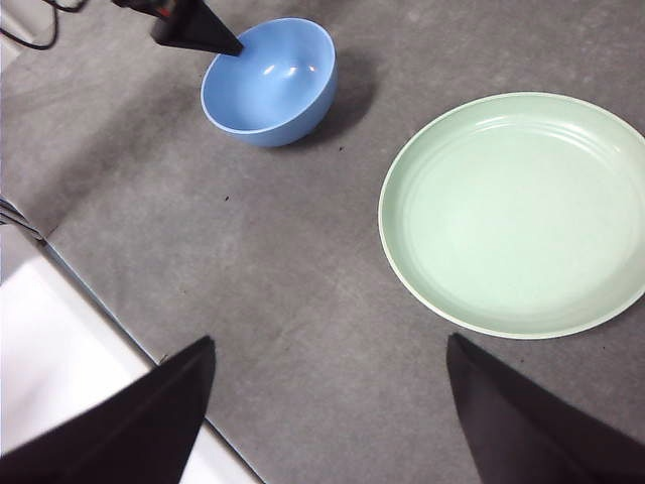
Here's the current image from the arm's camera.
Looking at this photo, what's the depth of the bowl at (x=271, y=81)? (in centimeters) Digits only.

48.0

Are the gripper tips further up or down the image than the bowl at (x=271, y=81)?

down

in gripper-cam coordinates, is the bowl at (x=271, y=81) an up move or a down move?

up

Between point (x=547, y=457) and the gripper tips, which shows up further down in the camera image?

point (x=547, y=457)

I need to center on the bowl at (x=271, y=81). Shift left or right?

left

